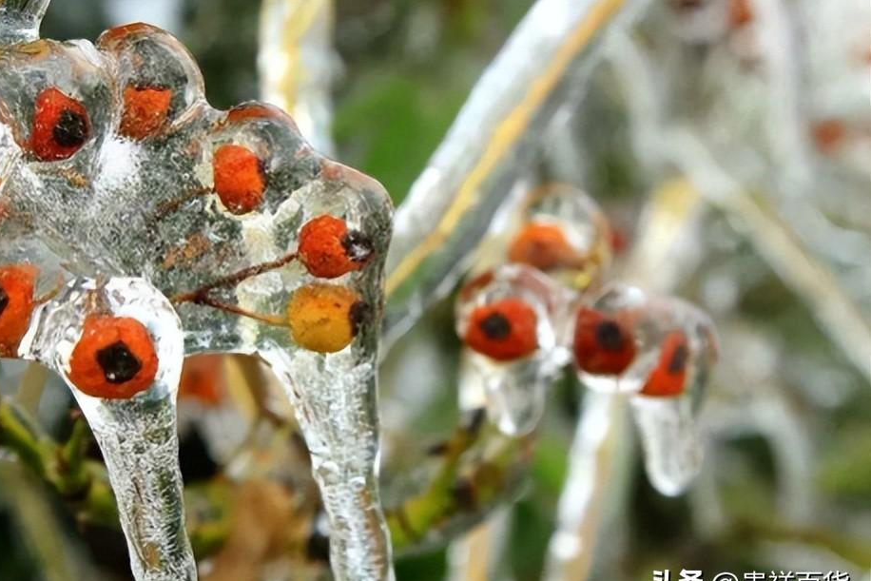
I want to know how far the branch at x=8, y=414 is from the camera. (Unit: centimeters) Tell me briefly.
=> The depth of the branch at x=8, y=414 is 14.7 centimeters.
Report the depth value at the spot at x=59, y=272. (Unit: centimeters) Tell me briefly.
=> The spot at x=59, y=272 sits 12.1 centimeters from the camera.
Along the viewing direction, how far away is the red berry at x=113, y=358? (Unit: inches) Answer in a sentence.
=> From the viewpoint of this photo, the red berry at x=113, y=358 is 4.6 inches away.
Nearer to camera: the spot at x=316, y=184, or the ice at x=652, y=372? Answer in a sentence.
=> In the depth comparison of the spot at x=316, y=184 and the ice at x=652, y=372, the closer one is the spot at x=316, y=184.
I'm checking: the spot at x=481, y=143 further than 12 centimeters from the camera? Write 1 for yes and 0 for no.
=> 1
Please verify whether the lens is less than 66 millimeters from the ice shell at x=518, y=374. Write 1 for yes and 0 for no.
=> 0
